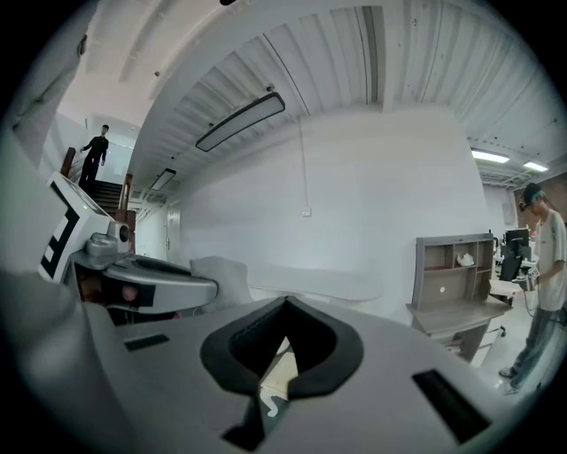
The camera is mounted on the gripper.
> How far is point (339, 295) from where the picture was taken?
0.68 m
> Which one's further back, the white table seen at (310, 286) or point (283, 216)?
point (283, 216)
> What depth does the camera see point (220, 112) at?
1.22 m
